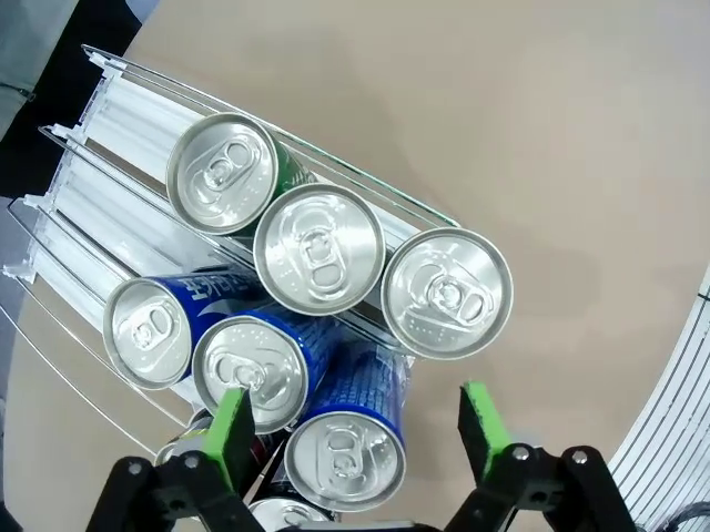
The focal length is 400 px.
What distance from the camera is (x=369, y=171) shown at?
0.295 metres

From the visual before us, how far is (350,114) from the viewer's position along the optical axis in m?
0.294

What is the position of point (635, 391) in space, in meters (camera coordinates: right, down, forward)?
(0.249, 0.109, 0.284)

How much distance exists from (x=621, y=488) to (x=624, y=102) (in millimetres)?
498

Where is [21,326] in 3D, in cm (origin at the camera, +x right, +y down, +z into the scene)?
(-37.0, 6.3, 32.7)

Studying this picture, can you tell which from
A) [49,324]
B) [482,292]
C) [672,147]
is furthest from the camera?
[49,324]

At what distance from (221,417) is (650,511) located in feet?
2.183

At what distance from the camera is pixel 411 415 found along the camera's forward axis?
0.983 feet

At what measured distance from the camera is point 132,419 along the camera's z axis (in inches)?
12.52

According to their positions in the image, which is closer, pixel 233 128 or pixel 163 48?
pixel 233 128

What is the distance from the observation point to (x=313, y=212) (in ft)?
0.513

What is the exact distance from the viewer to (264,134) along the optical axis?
156mm

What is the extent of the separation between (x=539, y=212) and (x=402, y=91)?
143mm

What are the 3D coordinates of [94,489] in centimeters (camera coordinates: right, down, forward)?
(-29.2, 24.5, 32.8)

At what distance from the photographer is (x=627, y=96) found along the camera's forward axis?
276 mm

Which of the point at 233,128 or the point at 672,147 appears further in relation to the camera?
the point at 672,147

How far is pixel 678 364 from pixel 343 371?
1.621ft

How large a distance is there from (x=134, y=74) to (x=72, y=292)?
0.214 m

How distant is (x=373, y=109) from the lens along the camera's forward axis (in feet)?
0.961

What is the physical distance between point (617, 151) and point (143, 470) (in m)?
0.372

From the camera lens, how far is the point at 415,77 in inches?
11.39

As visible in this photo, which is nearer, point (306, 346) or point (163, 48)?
point (306, 346)

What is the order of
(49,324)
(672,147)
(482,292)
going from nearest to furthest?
(482,292) < (672,147) < (49,324)
